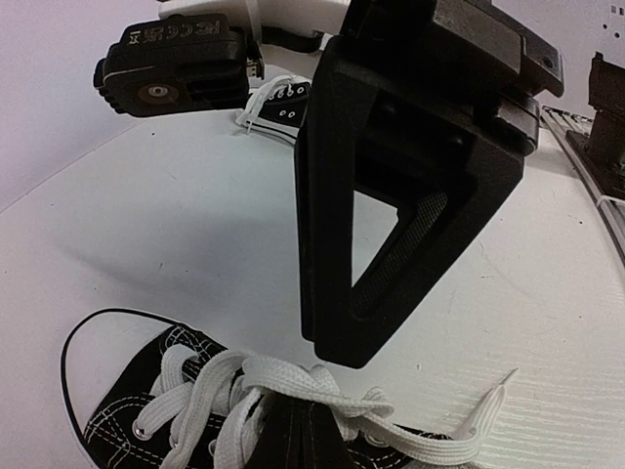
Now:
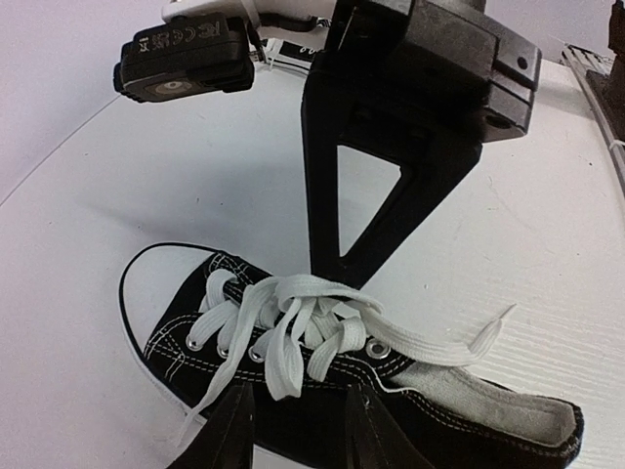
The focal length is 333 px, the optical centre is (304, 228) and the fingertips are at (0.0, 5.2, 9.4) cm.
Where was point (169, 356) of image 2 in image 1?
[112, 442]
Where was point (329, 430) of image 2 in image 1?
out of view
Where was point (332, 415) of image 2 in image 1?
out of view
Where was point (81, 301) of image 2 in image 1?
[25, 363]
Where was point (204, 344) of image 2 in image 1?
[154, 433]
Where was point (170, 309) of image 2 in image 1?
[116, 387]
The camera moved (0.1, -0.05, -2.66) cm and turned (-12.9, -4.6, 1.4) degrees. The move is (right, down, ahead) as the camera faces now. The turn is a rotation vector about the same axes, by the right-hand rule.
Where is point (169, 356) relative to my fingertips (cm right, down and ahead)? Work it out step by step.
Same point in image 1: (112, 442)
Lens distortion: too large to triangulate
Depth by eye ~ 14.9 cm
Right of the camera ~ -6.7 cm
Down from the camera ~ 6.4 cm
From the fingertips = (right, down, depth) - fingertips = (-6.7, 6.4, 14.9) - (0.0, 5.2, 9.4) = (-6.7, 1.2, 5.5) cm
Between the fingers? no
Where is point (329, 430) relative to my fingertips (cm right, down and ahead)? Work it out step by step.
Same point in image 1: out of view, so can't triangulate
Depth by eye ~ 12.3 cm
Right of the camera ~ 1.1 cm
Down from the camera ~ 8.5 cm
From the fingertips = (right, down, depth) - fingertips = (1.1, 8.5, 12.3) - (0.0, 5.2, 9.4) = (1.1, 3.3, 2.9) cm
Between the fingers? no
